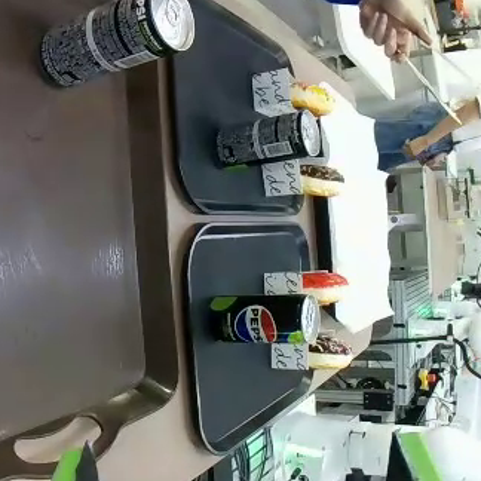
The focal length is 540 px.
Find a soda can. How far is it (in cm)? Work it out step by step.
Location: (279, 138)
Endpoints: (218, 146), (319, 131)
Size in the image = sqrt((319 - 218)**2 + (146 - 131)**2) = 102 px
Physical size ~ 11.4 cm
Distance from the camera = focal length * physical size / size in the image = 540 * 11.4 / 102 = 60.4 cm
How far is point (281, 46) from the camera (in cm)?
80.0
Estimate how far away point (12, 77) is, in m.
0.363
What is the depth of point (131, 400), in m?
0.465
